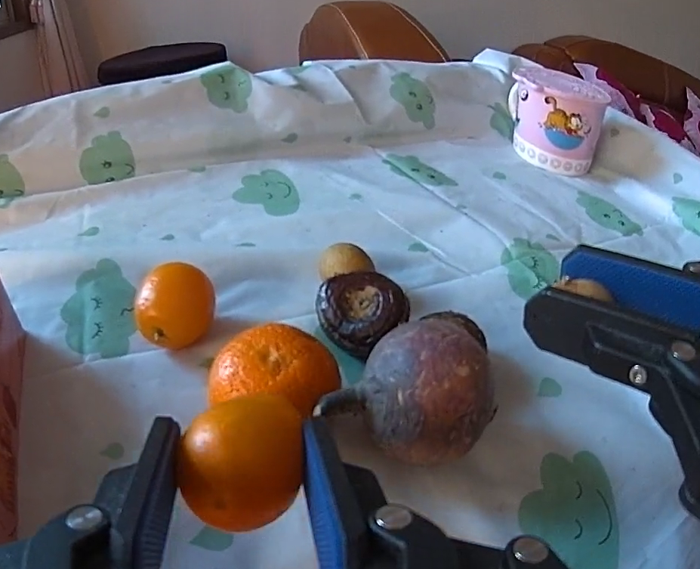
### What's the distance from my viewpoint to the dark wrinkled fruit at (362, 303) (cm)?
19.5 cm.

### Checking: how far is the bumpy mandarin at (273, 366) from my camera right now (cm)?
14.5 cm.

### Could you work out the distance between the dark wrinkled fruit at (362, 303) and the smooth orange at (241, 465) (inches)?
4.2 in.

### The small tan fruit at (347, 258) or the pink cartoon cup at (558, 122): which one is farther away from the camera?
The pink cartoon cup.

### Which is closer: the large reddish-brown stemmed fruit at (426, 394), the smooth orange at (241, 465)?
The smooth orange.

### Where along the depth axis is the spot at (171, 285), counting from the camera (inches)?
7.1 in.

